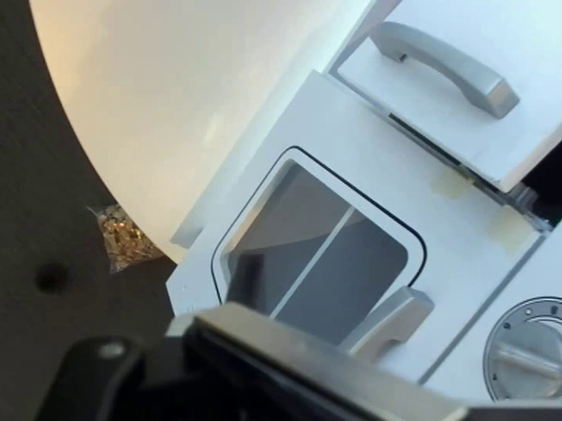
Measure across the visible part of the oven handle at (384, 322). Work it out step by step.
True size ≈ 2.4 cm
Edge pixels: (373, 311), (404, 341)
Apparent size = √((404 − 373)² + (341 − 311)²) = 43 px
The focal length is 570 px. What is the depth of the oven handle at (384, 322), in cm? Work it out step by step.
Distance = focal length × true size ÷ apparent size = 570 × 2.4 ÷ 43 = 31.8 cm
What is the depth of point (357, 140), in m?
0.418
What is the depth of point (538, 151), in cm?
25.2
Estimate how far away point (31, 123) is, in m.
1.221
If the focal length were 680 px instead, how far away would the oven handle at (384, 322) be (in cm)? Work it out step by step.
Distance = focal length × true size ÷ apparent size = 680 × 2.4 ÷ 43 = 38.0 cm
